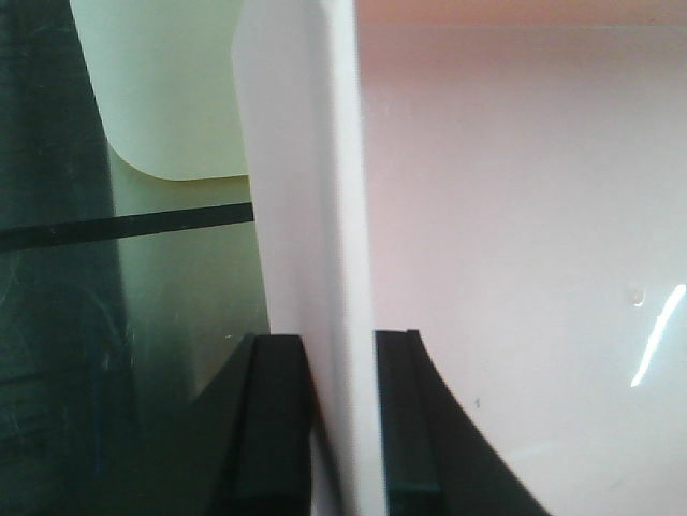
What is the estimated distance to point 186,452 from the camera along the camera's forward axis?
71 millimetres

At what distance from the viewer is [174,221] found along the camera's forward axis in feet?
1.19

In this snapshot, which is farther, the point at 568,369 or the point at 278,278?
the point at 568,369

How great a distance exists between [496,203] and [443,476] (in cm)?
14.5

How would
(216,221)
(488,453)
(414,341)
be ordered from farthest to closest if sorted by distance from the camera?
1. (216,221)
2. (414,341)
3. (488,453)

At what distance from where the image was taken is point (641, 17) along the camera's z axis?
8.49 inches

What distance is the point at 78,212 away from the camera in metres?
0.35

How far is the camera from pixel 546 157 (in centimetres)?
20.4

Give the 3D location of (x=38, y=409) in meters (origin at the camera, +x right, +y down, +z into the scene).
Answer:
(-0.155, 0.092, 0.283)

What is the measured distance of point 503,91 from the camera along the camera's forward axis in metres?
0.20

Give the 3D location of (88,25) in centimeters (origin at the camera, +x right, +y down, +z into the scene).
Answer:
(-12.1, -10.4, 26.7)

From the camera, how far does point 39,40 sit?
425 millimetres

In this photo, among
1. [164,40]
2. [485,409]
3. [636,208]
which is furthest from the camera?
[164,40]

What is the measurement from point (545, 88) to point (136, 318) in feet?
0.83

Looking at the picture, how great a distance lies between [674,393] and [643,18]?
5.91 inches

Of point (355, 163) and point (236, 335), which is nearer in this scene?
point (355, 163)

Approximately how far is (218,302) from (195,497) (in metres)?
0.28

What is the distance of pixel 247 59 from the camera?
15.0 cm

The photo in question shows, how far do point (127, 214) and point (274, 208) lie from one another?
0.810 ft

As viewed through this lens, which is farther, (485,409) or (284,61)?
(485,409)

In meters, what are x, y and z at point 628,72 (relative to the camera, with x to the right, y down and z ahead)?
(0.120, -0.065, 0.215)

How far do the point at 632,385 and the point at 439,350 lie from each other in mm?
83

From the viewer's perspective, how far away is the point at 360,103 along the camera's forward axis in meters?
0.18
